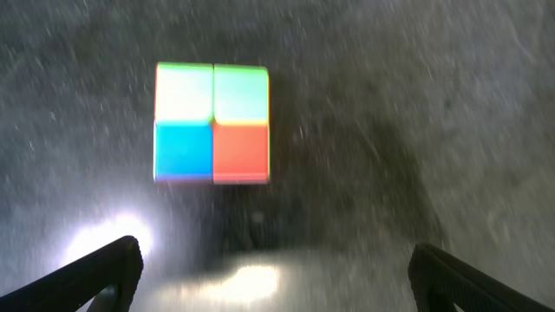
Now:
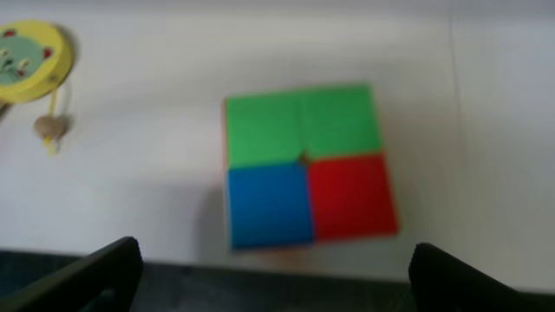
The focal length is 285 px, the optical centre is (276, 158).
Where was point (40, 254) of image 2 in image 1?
out of view
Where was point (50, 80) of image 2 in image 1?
out of view
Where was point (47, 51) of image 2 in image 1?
out of view
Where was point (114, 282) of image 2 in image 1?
on the gripper
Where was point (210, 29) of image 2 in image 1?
out of view
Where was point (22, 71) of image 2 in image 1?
out of view
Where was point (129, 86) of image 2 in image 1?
out of view
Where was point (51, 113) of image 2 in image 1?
out of view
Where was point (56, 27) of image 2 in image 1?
out of view
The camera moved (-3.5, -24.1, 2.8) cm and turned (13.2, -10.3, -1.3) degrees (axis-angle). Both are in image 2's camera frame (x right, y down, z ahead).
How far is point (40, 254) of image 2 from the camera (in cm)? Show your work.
In image 1: out of view, so can't triangulate
Depth by eye ≈ 13.0 cm
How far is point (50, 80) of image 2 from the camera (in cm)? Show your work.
In image 1: out of view, so can't triangulate
Depth by eye ≈ 15.0 cm
